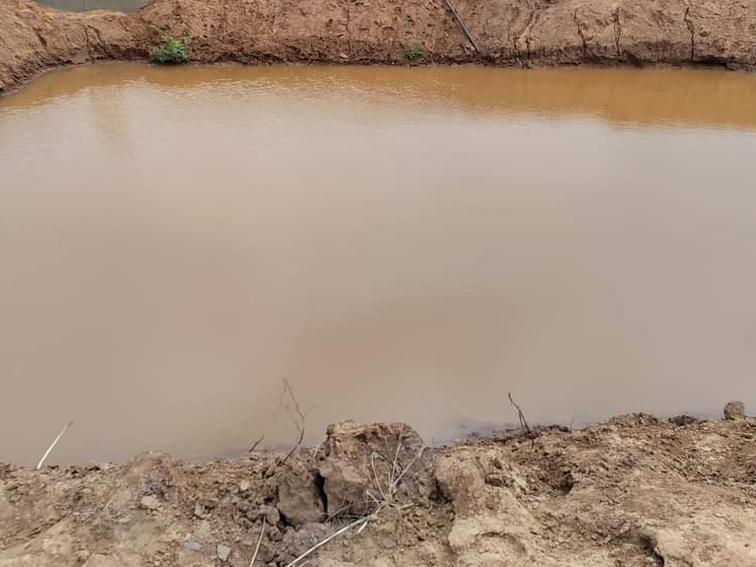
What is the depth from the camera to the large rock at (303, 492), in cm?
373.0
